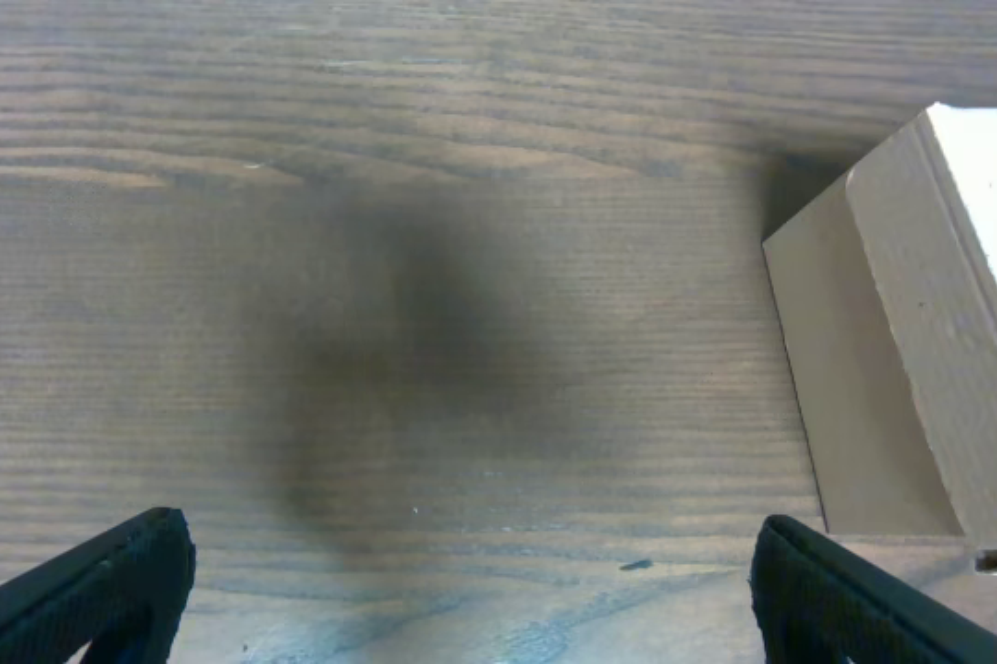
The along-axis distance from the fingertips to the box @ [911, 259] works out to 11.8 cm.
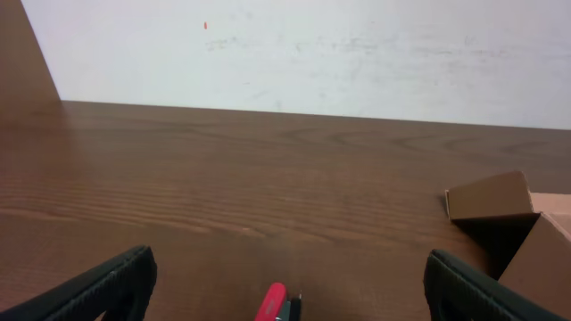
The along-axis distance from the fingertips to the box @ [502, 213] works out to 14.8 cm.
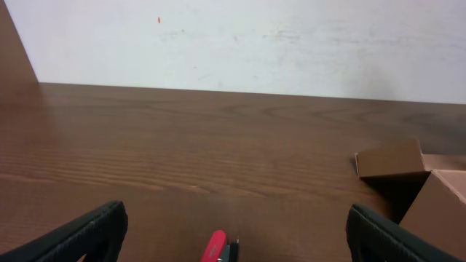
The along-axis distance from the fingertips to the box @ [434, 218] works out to 8.4 cm.
